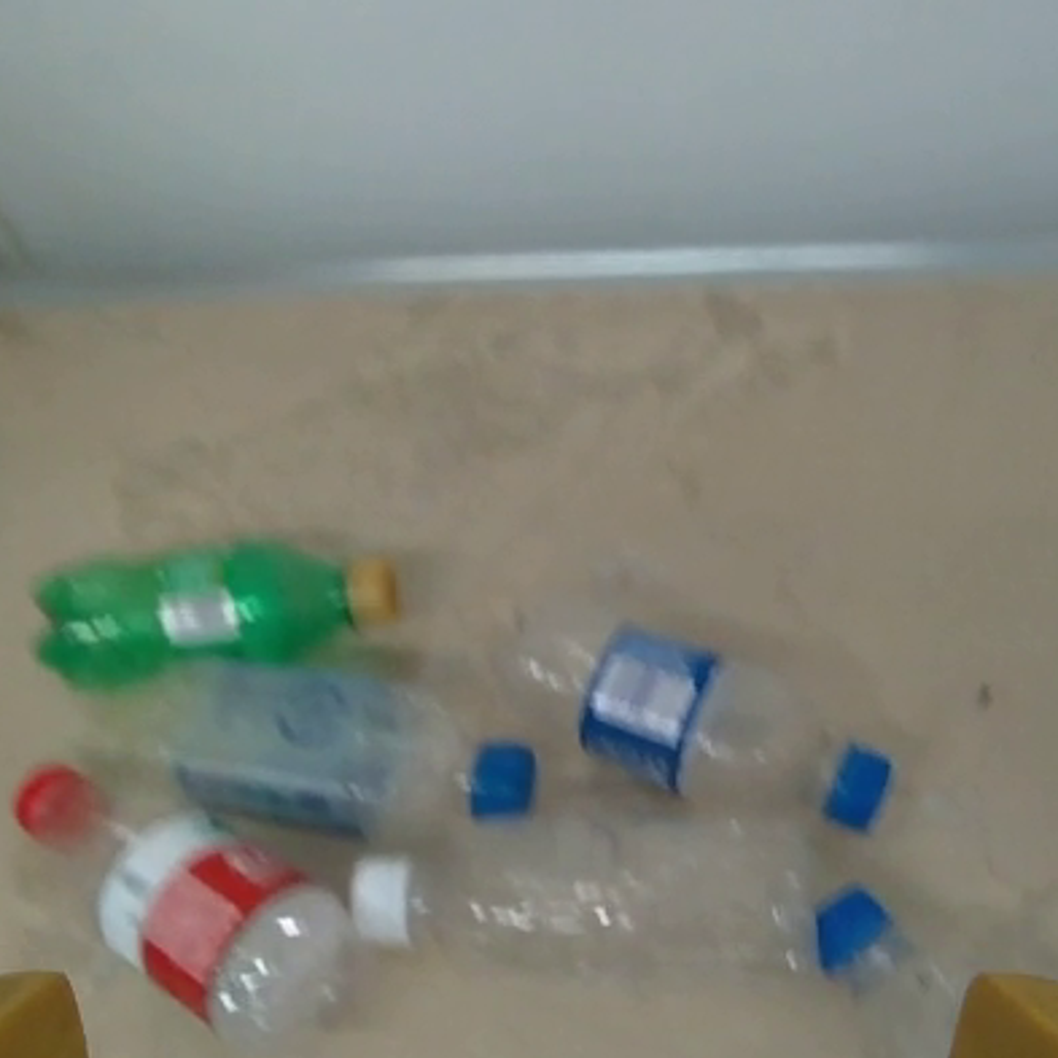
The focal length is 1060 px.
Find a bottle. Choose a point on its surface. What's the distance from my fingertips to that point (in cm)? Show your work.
Where the fingertips would meet: pixel (515, 1022), depth ≈ 9.4 cm
Bottle: pixel (211, 916), depth ≈ 36.1 cm
Ahead = object depth − fingertip depth = 36.1 − 9.4 = 26.7 cm
Right of the fingertips ≈ -10.2 cm
Down from the fingertips ≈ 6.1 cm
Distance = √(ahead² + right² + down²) = √(26.7² + (-10.2)² + 6.1²) = 29.2 cm
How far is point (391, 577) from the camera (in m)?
0.467
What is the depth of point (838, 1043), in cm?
37.3
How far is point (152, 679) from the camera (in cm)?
47.9
